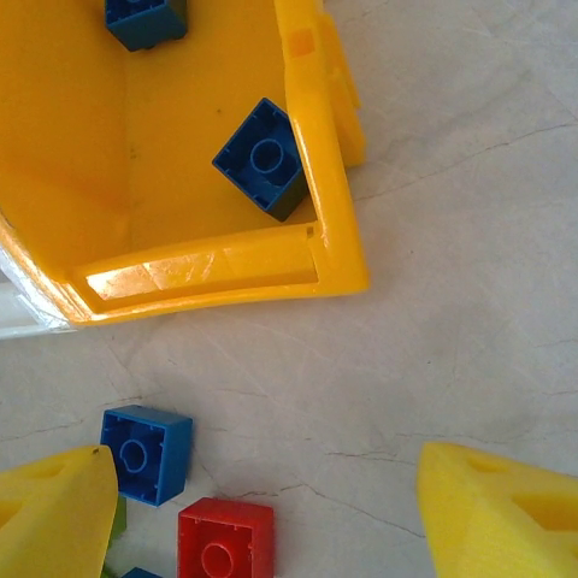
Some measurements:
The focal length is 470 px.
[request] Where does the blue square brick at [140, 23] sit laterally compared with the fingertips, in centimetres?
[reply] 5.4 left
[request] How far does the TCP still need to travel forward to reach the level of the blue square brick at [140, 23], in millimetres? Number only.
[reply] 171
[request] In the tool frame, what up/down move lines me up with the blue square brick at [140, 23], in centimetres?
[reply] 8.7 up
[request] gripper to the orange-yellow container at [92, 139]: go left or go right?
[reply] left
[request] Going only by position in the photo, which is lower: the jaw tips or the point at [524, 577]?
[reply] the point at [524, 577]
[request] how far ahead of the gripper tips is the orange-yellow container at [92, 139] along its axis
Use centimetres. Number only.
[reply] 14.1
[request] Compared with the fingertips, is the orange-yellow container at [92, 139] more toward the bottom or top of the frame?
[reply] top
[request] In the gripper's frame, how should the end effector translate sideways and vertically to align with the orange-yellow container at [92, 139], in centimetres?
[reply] 7.3 left, then 4.2 up
